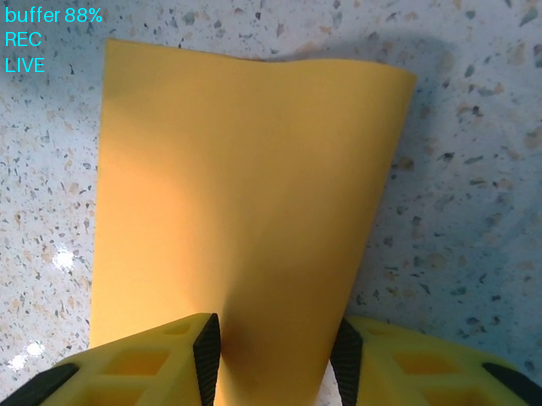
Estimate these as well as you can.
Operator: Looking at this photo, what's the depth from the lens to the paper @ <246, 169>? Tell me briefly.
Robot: Depth: 3.5 in.
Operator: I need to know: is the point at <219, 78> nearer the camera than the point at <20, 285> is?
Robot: yes
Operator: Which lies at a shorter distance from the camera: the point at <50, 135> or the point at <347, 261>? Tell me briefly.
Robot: The point at <347, 261> is nearer.
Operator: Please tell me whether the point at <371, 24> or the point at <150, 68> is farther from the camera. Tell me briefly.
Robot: The point at <150, 68>, by depth.
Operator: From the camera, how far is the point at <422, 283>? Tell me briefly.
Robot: About 3.2 in from the camera.
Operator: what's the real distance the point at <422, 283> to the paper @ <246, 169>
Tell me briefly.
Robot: That's roughly 2.1 in.
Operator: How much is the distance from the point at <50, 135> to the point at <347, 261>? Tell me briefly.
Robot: About 4.4 in.
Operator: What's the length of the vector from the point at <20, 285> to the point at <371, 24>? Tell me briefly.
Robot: Around 6.6 in.
